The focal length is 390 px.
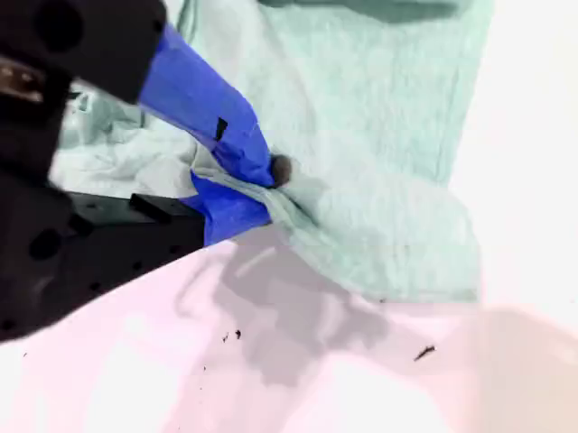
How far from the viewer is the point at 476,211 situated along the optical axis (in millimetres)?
128

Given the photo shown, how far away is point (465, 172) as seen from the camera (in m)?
0.128

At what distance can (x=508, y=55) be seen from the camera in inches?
4.98

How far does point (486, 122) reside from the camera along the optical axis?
0.128 meters

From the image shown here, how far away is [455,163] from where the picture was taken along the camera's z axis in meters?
0.127

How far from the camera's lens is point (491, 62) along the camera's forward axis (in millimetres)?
129
